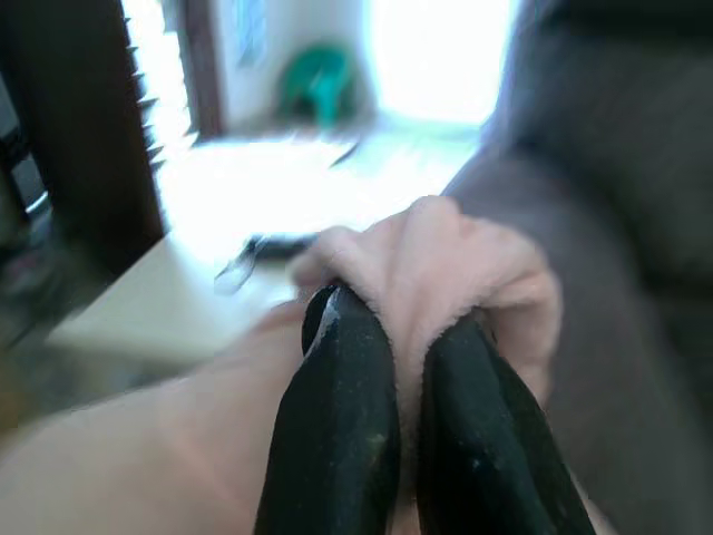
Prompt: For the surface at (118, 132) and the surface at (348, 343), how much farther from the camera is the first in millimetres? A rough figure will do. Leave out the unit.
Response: 726

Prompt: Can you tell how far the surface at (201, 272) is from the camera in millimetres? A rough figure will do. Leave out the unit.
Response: 779

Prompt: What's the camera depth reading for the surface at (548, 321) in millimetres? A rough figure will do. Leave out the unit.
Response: 102

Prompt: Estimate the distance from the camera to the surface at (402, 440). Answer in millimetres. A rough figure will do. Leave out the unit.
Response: 67

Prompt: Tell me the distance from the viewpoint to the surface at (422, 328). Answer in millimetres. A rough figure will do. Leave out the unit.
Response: 69

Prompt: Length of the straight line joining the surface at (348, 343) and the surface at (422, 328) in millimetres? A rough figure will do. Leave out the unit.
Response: 12

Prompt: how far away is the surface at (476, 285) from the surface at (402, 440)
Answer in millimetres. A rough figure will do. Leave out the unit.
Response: 29

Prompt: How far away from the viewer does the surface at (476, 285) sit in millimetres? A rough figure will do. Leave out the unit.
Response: 78

